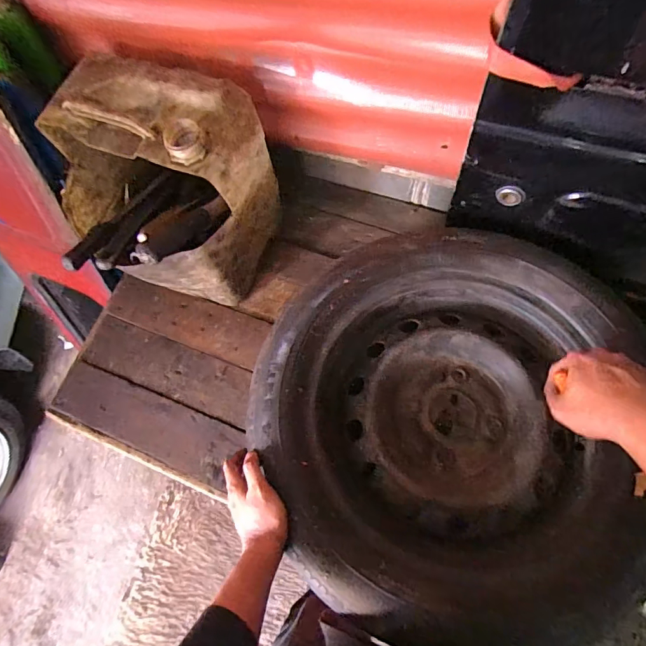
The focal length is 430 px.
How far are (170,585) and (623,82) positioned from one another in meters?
1.44

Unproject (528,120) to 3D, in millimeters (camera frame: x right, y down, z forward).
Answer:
(227, -224, 480)

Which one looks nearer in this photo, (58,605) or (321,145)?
(321,145)

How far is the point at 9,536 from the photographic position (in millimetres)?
1513

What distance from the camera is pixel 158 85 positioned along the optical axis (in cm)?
62.3

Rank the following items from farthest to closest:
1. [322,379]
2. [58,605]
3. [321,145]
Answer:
[58,605] > [321,145] > [322,379]

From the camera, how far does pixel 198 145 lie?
584mm

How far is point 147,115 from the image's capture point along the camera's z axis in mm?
613

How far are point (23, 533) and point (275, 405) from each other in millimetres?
1344

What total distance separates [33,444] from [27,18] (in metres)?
1.37

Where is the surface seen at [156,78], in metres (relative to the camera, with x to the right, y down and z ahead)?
(-0.240, -0.352, 0.625)

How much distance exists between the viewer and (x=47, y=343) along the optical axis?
1541 millimetres

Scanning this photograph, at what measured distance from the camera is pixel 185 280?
0.70 meters

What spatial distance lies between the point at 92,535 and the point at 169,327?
0.96 metres

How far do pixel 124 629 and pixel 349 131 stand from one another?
4.502 feet

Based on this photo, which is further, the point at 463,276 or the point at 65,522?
the point at 65,522

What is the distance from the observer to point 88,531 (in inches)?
54.07

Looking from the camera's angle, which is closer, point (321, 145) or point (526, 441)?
point (526, 441)

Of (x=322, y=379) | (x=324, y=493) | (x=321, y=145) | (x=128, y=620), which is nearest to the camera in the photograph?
(x=324, y=493)

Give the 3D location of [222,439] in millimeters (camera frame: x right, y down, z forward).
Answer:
(-169, 195, 730)

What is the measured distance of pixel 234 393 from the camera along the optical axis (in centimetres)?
75.4

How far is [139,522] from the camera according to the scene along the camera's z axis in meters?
1.35

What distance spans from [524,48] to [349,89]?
26.3 cm
